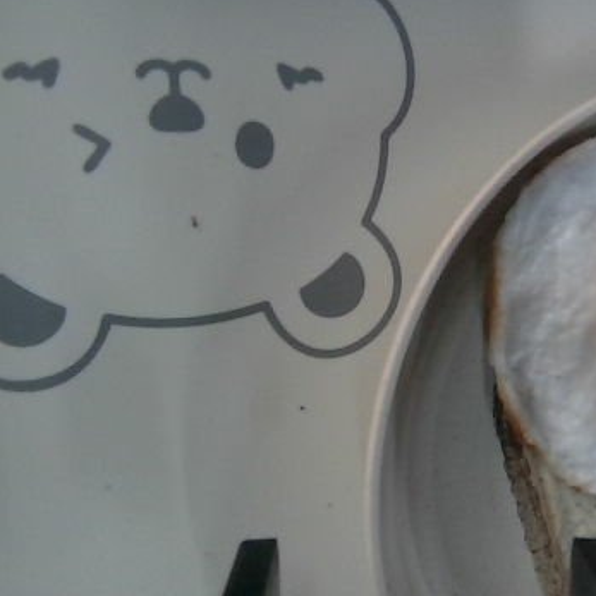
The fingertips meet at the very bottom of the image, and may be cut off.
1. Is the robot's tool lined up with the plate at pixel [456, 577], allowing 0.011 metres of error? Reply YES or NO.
NO.
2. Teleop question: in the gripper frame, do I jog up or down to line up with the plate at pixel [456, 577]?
Down.
